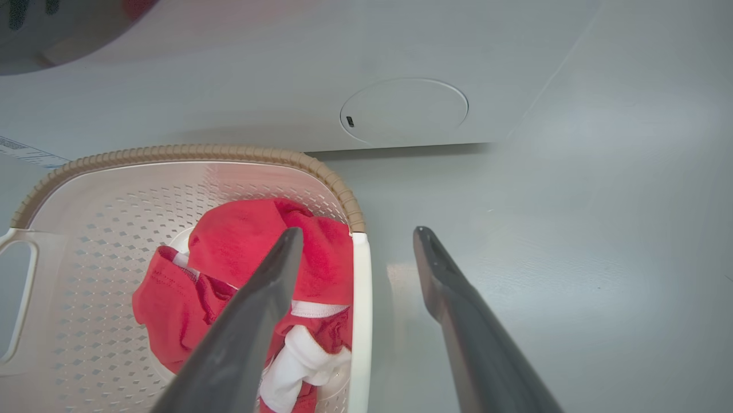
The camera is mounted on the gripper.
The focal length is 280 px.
Can you tell me whether the spot at pixel (657, 41) or the spot at pixel (598, 377) is closer to the camera?
Answer: spot at pixel (598, 377)
please estimate depth for the spot at pixel (649, 253)
Answer in m.
Answer: 0.276
Guess how far the spot at pixel (642, 172) is from the lens. Answer in m.
Answer: 0.299
please estimate depth for the spot at pixel (617, 213)
Answer in m.
Answer: 0.294
please estimate depth for the spot at pixel (574, 284)
Answer in m.
Answer: 0.284
How distant is the spot at pixel (649, 253) from the spot at pixel (642, 172) in m?
Answer: 0.092
Where along the depth axis is the spot at pixel (575, 273), counting from the camera in m?
Answer: 0.287
